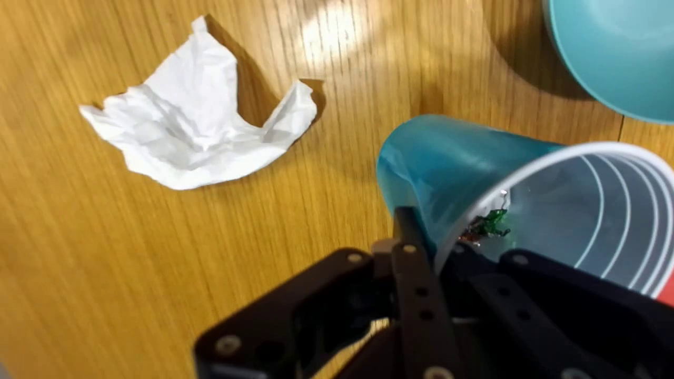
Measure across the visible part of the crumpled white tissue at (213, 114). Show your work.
Physical size ≈ 11.9 cm
Edges: (169, 56), (256, 171)
Apparent size = √((256 - 169)² + (171 - 56)²) = 144 px
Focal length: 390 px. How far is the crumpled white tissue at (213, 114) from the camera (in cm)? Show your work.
Distance from the camera = focal length · physical size / apparent size = 390 · 11.9 / 144 = 32.2 cm
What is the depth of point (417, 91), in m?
0.32
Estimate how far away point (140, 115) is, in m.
0.35
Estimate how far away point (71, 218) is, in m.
0.45
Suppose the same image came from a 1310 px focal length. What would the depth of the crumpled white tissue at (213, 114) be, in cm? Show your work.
Distance from the camera = focal length · physical size / apparent size = 1310 · 11.9 / 144 = 108.3 cm
